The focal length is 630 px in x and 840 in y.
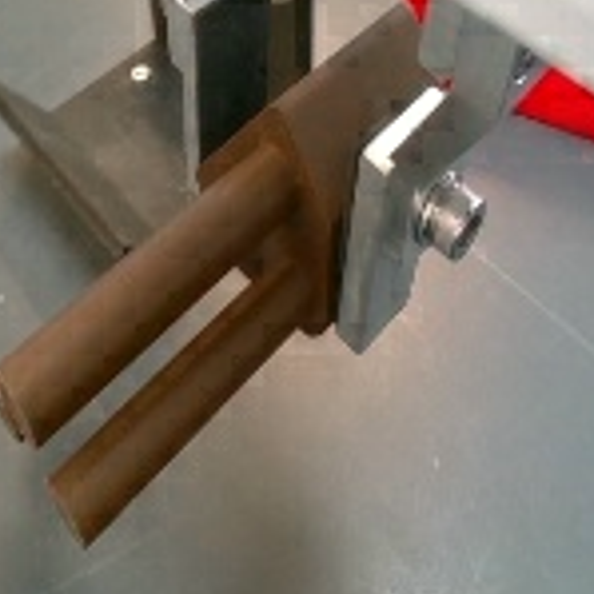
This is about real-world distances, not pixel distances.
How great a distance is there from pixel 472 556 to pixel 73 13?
329 mm

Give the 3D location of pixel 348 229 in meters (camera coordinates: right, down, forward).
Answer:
(0.010, -0.010, 0.125)

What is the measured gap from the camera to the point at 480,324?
266mm

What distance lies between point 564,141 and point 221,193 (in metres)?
0.25

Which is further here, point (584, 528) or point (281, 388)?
point (281, 388)

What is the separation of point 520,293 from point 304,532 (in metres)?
0.12

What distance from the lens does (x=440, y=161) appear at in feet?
0.38

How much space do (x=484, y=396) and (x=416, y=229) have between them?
0.14m

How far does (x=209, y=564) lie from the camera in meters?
0.21

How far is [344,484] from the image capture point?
0.23 m

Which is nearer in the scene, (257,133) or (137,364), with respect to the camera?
(257,133)

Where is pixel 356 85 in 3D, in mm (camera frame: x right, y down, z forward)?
(12, -33, 134)

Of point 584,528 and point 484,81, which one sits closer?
point 484,81

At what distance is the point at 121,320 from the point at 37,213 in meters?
0.22

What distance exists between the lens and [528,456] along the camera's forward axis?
23.5 cm

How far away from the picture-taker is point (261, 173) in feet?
0.41

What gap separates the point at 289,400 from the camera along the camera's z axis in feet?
0.81

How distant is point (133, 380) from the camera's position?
9.89 inches

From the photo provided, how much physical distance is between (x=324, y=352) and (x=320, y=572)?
0.07m

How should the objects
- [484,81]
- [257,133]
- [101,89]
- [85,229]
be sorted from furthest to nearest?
[101,89], [85,229], [257,133], [484,81]

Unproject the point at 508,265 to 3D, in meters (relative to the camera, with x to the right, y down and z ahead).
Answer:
(0.092, -0.010, 0.283)

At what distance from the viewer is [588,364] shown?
10.08 inches

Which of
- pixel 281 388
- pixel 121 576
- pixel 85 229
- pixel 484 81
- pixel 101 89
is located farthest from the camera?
pixel 101 89
